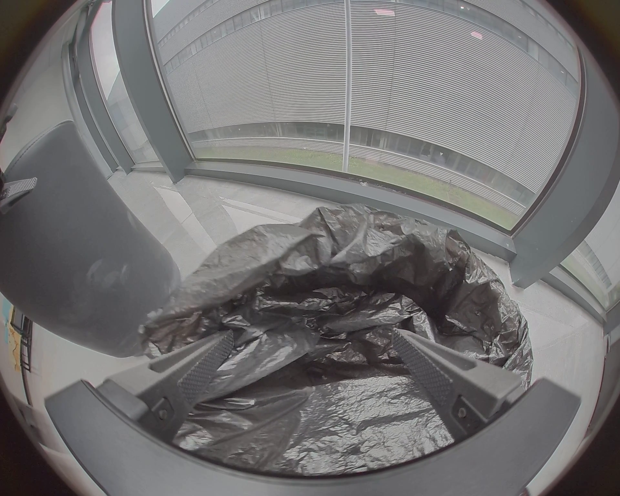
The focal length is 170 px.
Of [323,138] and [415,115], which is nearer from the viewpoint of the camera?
[415,115]

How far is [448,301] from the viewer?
115mm

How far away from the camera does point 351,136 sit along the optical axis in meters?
0.396

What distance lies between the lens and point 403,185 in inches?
17.08

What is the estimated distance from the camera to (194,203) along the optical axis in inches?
22.22

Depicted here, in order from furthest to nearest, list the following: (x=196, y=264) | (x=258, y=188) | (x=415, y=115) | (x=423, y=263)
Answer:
(x=258, y=188)
(x=196, y=264)
(x=415, y=115)
(x=423, y=263)

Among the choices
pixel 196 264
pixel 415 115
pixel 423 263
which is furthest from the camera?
pixel 196 264

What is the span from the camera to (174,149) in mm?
613

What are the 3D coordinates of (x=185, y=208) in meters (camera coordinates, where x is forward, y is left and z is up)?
(0.553, 0.482, 0.155)

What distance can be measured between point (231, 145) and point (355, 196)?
0.549m

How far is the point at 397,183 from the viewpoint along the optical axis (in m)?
0.439

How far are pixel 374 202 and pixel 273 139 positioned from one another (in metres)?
0.395

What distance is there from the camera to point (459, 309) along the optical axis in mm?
104

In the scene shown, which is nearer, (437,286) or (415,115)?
(437,286)

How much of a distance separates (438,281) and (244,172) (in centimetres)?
66.5

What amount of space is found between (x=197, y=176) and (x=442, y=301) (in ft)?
3.228

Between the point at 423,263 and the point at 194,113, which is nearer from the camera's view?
the point at 423,263

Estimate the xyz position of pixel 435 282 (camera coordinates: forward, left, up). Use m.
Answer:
(0.120, -0.106, -0.029)

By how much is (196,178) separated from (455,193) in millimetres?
1031

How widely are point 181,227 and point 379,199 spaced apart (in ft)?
2.086

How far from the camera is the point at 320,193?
0.498m

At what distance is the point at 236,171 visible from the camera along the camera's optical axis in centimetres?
59.3

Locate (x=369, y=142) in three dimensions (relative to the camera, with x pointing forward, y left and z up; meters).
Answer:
(0.388, -0.161, 0.284)
